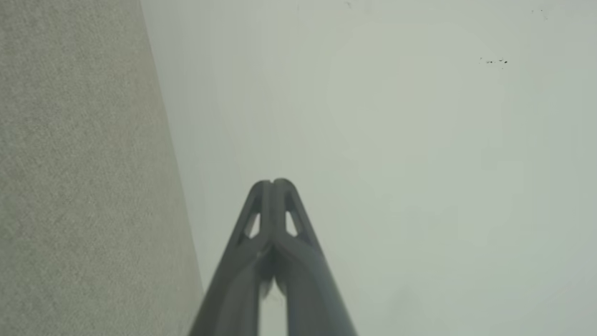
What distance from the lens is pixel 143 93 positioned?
0.988 feet

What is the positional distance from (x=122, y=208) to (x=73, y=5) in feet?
0.466

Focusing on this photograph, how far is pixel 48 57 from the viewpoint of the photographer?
187 mm

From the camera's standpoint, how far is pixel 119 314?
259 millimetres

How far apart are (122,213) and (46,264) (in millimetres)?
80

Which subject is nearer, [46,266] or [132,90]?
[46,266]

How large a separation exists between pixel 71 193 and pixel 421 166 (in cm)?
52.7

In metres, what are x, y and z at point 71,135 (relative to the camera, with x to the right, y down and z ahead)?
(-0.136, -0.019, 0.206)

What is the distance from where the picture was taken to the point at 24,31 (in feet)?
0.555

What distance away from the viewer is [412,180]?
61.6 cm

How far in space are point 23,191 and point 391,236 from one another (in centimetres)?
59.6

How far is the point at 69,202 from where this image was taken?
0.669 ft

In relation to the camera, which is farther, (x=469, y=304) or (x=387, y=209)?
(x=469, y=304)

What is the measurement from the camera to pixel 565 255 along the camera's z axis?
66.3cm

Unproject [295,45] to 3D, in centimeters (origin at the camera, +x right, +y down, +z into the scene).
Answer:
(-0.5, -18.1, 52.1)

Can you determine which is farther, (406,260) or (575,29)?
(406,260)

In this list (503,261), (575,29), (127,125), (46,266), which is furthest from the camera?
(503,261)

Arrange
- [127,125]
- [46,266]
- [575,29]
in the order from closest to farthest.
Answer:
[46,266] → [127,125] → [575,29]

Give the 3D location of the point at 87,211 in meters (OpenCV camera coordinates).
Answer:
(-0.136, 0.028, 0.222)

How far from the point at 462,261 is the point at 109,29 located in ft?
2.245

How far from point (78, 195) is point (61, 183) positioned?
0.056 ft

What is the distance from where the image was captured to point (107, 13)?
245 mm

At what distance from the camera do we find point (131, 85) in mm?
278
